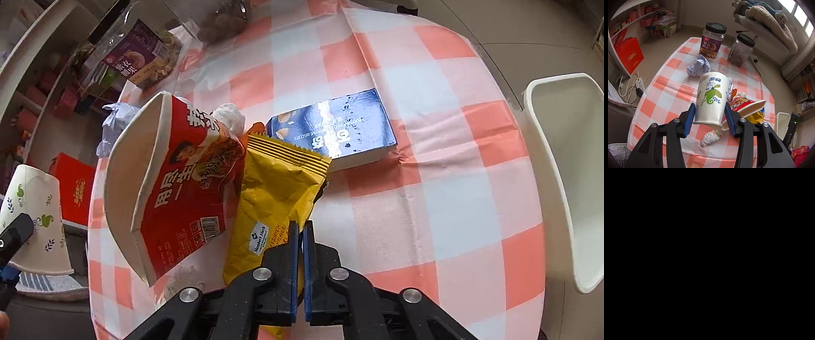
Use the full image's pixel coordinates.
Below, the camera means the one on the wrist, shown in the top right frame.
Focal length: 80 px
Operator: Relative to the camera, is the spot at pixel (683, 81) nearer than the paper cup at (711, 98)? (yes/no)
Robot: No
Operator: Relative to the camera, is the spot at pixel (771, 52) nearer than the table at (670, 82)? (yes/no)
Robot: No
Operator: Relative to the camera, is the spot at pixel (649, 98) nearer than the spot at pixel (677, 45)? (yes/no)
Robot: Yes
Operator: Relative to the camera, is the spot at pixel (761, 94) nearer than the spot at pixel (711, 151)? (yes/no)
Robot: No
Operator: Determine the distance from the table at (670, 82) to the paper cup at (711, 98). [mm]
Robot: 240 millimeters
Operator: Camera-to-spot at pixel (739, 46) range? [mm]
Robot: 308 millimeters
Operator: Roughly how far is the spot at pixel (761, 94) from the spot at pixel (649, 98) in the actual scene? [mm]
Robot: 496 millimeters
